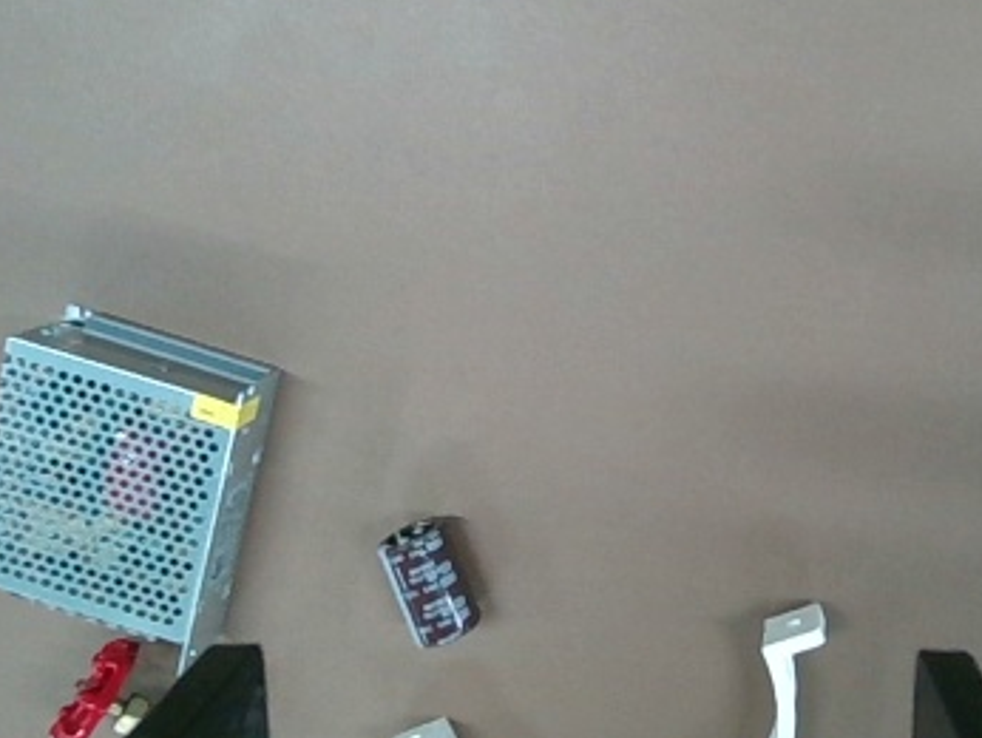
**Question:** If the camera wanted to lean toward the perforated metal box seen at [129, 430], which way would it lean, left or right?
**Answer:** left

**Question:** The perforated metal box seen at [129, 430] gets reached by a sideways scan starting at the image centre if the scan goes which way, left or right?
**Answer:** left

